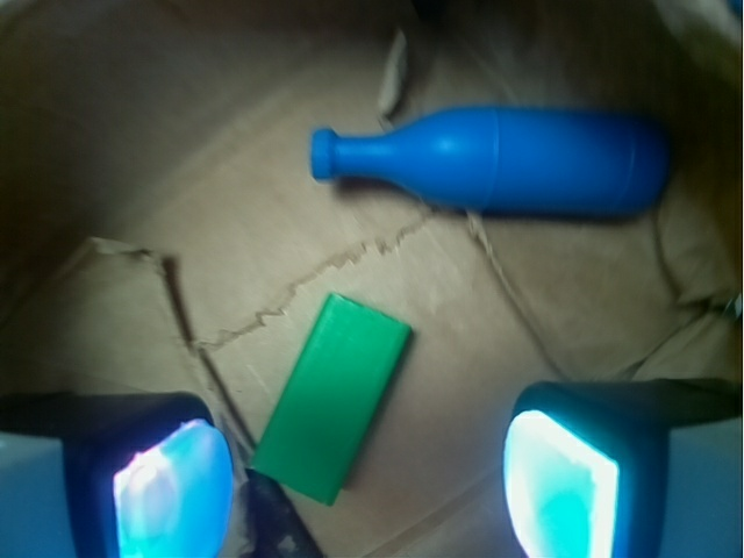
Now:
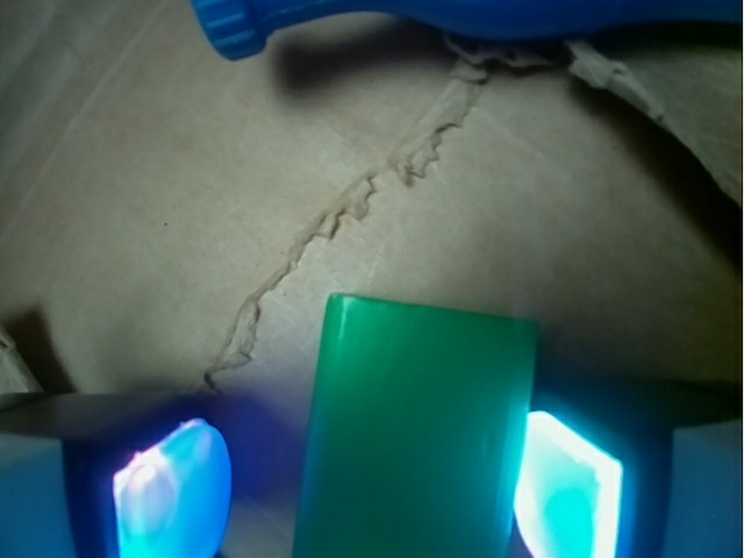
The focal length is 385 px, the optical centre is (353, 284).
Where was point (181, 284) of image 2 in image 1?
[259, 268]
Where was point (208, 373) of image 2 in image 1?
[260, 314]
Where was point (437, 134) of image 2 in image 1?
[402, 234]
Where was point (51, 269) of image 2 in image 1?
[189, 239]
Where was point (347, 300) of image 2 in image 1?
[336, 296]
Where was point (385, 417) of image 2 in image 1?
[339, 347]
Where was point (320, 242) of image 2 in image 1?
[333, 268]
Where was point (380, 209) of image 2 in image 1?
[365, 261]
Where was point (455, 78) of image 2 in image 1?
[417, 210]
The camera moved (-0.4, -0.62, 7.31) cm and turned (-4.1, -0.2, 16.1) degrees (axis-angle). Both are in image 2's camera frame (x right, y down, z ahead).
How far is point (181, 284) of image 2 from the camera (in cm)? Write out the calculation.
Same point in image 1: (259, 268)
Lens distortion: small
Corrected for the turn = (259, 268) rotated by (4.1, 0.2, -16.1) degrees = (256, 267)
Disparity in x = 256 − 181 = 75 px
Pixels from centre = 256 − 353 = -97 px
Depth = (focal length × move right − pixels from centre × move ahead) / disparity = (385 × (-0.4) − (-97) × 7.31) / 75 = (-154 − (-709.07)) / 75 = 555.07 / 75 = 7.4 cm
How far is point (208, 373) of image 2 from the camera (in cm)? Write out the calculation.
Same point in image 1: (260, 314)
Lens distortion: small
Corrected for the turn = (260, 314) rotated by (4.1, 0.2, -16.1) degrees = (270, 311)
Disparity in x = 270 − 208 = 62 px
Pixels from centre = 270 − 353 = -83 px
Depth = (focal length × move right − pixels from centre × move ahead) / disparity = (385 × (-0.4) − (-83) × 7.31) / 62 = (-154 − (-606.73)) / 62 = 452.73 / 62 = 7.3 cm
